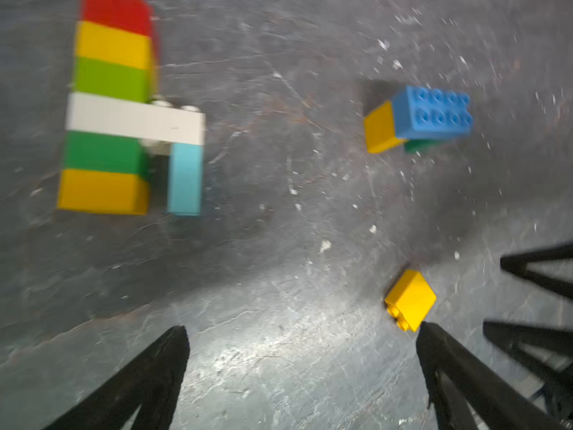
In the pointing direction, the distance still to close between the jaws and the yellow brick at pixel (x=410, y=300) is 9 centimeters.
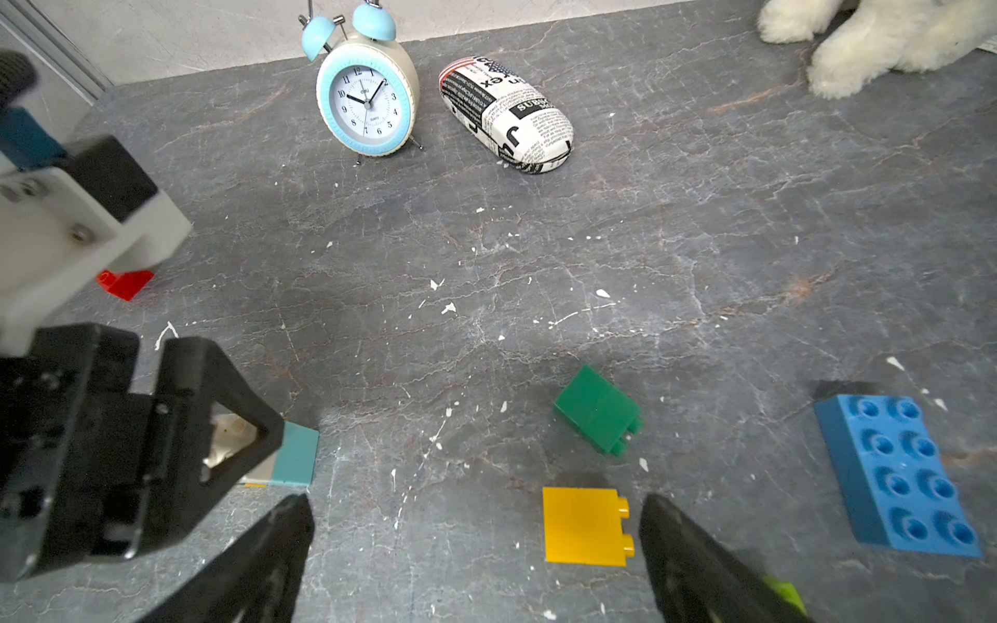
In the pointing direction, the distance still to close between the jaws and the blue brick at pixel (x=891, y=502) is 4 centimeters.
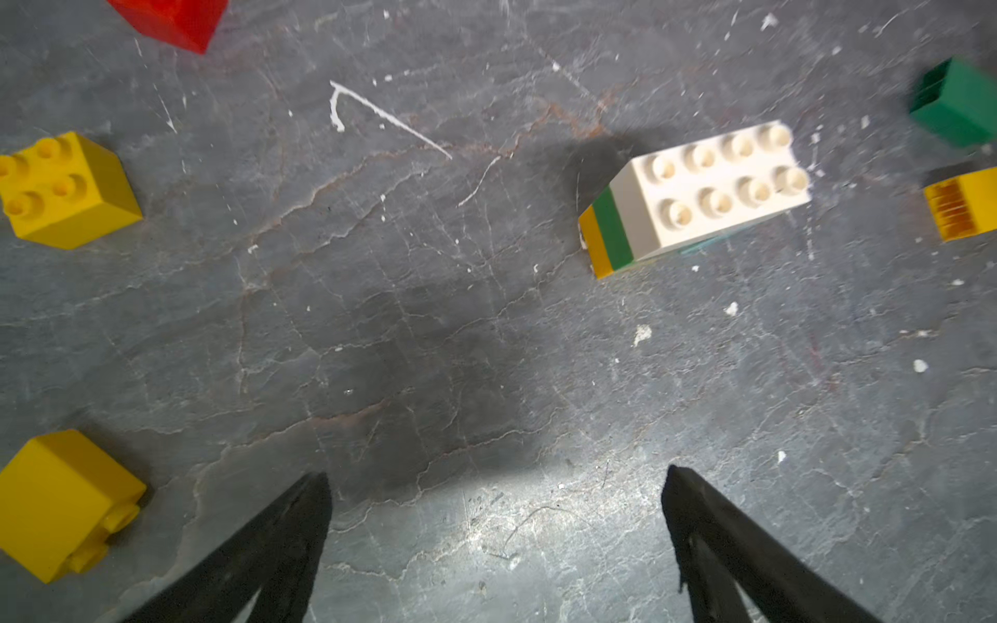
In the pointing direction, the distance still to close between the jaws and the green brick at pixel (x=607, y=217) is 8 centimeters.
